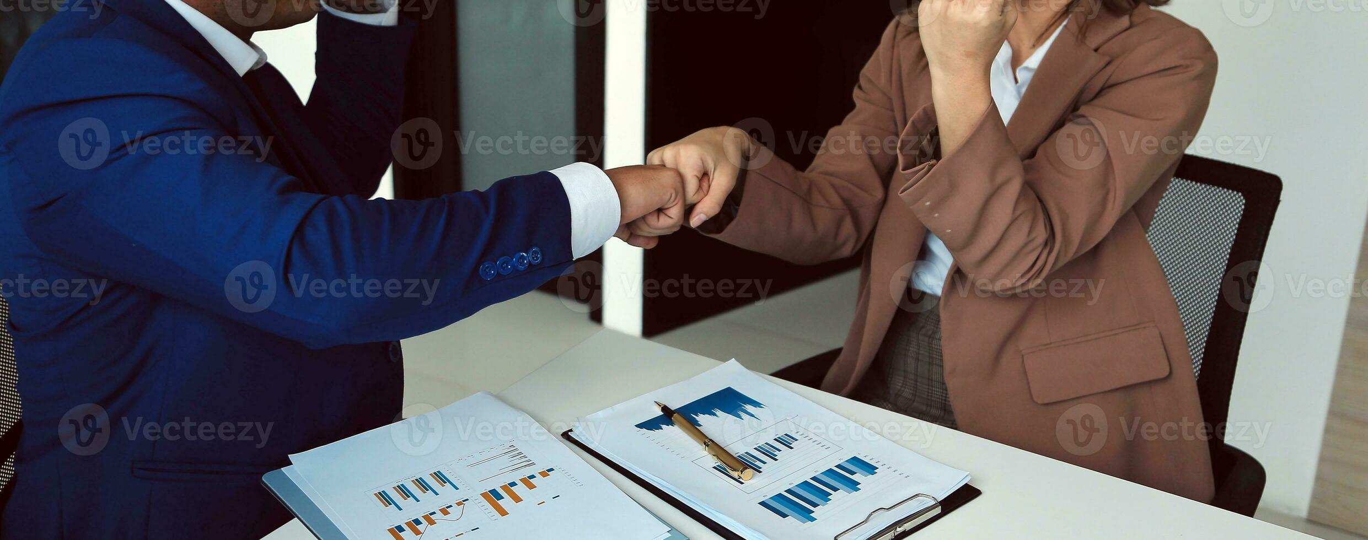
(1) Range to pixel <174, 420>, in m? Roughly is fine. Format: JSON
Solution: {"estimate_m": 1.25}
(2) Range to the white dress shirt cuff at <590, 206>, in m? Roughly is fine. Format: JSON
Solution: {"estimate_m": 1.29}
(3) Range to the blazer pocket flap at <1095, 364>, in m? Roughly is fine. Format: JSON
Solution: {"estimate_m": 1.52}
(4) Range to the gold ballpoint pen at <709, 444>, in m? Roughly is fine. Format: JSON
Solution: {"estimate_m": 1.25}
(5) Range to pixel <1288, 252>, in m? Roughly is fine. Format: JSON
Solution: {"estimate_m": 2.22}
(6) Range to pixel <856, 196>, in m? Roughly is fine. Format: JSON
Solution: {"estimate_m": 1.72}
